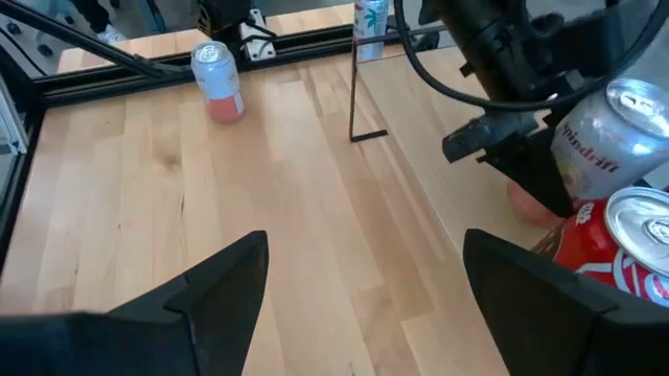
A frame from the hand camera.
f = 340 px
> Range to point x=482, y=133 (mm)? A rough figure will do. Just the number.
230
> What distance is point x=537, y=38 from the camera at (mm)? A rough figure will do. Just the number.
248
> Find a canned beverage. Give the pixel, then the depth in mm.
x=600, y=136, 222mm
